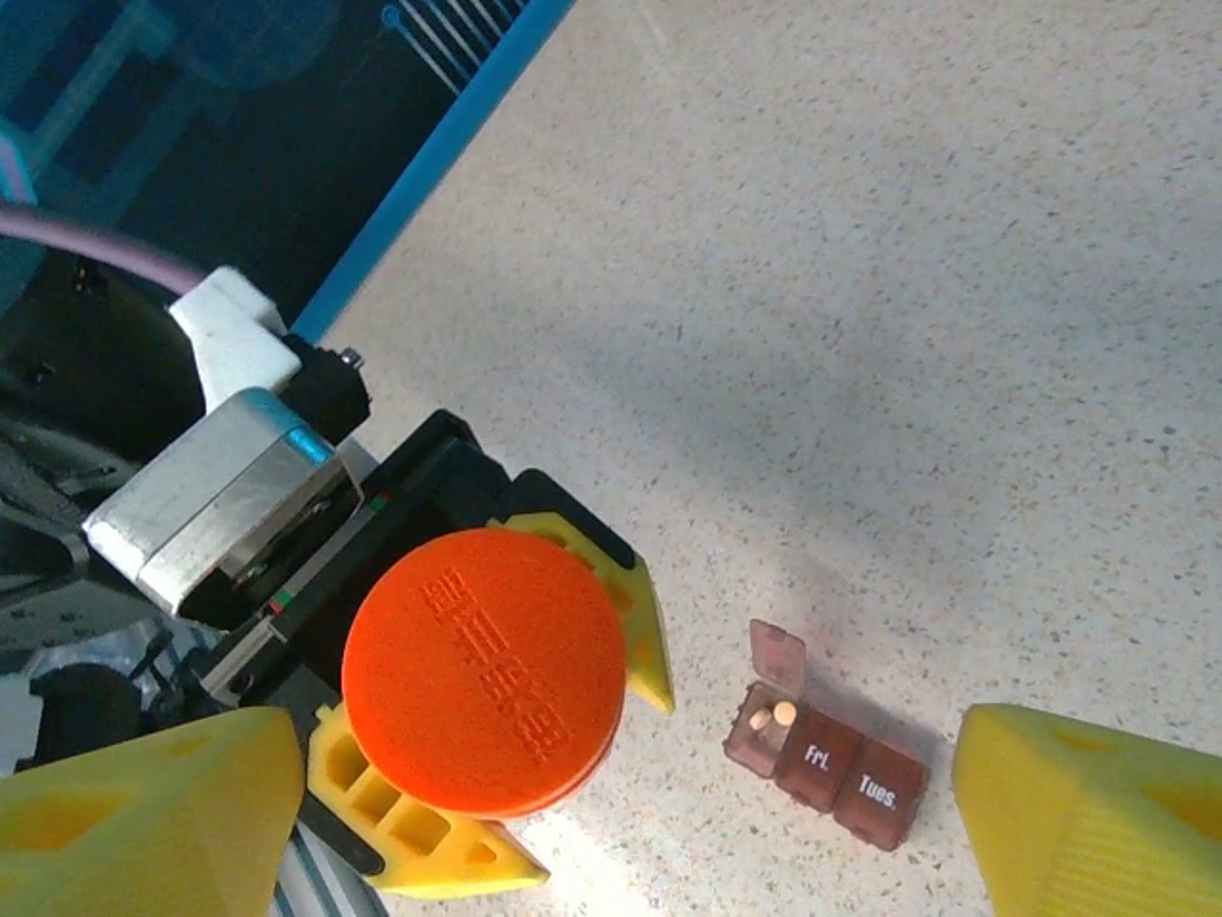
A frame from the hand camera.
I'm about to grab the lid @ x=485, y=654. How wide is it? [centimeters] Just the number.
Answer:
4.8
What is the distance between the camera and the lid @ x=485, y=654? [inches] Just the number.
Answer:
5.1
